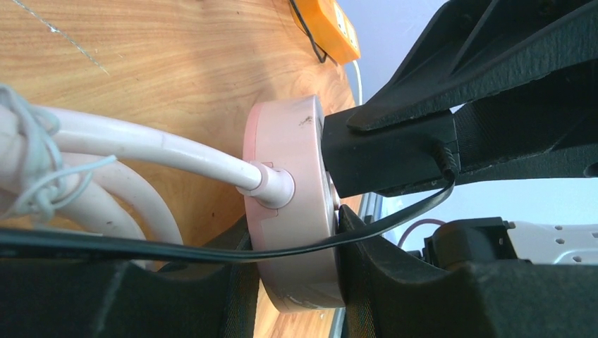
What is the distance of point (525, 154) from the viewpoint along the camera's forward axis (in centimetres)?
10.9

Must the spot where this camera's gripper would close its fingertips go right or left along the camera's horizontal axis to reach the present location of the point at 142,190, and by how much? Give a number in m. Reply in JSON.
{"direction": "left", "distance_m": 0.047}

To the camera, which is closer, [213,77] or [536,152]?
[536,152]

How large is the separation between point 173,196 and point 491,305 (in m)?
0.120

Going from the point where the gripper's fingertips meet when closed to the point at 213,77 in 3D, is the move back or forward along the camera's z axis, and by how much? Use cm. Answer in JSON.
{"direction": "forward", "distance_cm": 1.9}

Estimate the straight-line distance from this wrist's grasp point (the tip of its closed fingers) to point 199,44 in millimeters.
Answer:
104

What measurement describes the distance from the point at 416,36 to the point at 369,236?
0.503m

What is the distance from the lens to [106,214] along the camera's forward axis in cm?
7.8

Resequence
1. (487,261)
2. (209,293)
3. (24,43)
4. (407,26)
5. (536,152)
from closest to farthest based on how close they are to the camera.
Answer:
1. (209,293)
2. (24,43)
3. (536,152)
4. (487,261)
5. (407,26)

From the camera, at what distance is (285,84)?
26.2 centimetres

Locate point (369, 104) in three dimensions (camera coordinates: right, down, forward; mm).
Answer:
(26, -27, 121)

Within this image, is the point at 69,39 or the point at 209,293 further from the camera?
the point at 69,39

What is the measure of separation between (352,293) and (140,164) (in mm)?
90

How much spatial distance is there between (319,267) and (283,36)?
0.778ft

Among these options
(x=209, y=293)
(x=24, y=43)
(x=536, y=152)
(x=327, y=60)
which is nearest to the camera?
(x=209, y=293)

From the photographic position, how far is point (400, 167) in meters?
0.117

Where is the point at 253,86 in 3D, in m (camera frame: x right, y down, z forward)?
(-0.035, -0.058, 0.208)

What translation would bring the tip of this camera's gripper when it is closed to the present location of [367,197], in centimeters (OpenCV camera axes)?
(9.7, 2.0, 31.5)

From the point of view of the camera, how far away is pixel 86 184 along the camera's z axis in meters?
0.070

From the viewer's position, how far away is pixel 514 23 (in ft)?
0.381

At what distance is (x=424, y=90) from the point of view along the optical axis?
110mm

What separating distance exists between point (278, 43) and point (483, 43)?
188mm

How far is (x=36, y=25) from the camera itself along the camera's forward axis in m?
0.092

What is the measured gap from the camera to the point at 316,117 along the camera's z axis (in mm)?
119

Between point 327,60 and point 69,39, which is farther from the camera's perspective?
point 327,60

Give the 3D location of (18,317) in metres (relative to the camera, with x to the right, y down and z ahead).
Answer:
(-0.029, 0.015, 0.031)

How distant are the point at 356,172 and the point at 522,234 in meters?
0.254
